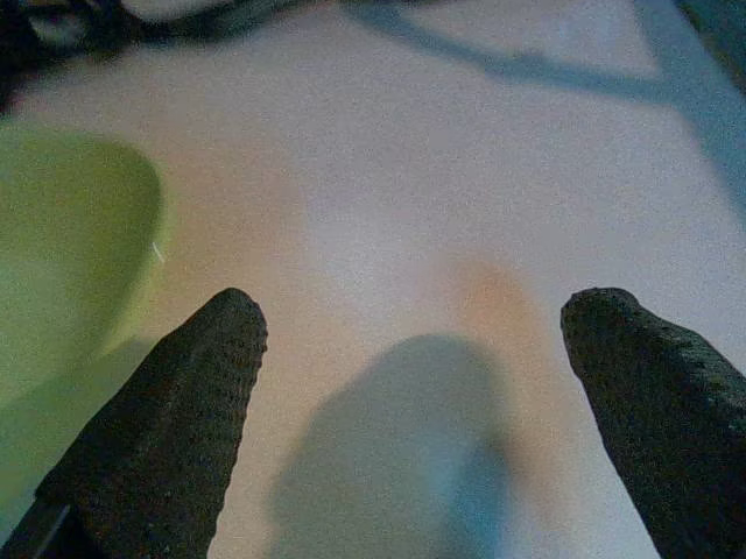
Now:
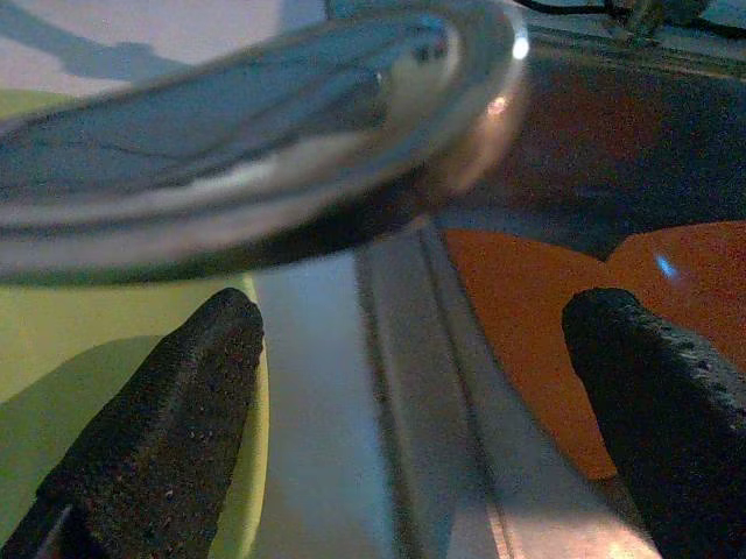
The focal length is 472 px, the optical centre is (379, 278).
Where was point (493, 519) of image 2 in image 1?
out of view
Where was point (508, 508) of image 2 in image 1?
out of view
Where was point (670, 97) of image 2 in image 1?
out of view
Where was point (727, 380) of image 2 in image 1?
on the gripper
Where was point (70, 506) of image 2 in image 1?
on the gripper
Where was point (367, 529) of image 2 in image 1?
out of view
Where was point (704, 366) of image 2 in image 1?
on the gripper
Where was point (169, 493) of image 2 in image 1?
on the gripper
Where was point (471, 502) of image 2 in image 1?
out of view
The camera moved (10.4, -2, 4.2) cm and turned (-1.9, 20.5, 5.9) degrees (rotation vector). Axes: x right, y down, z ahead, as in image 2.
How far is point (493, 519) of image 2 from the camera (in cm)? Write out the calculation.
Match in image 1: out of view, so can't triangulate
Depth: about 10.0 cm
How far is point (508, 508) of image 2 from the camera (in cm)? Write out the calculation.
Match in image 1: out of view, so can't triangulate
Depth: about 10.3 cm
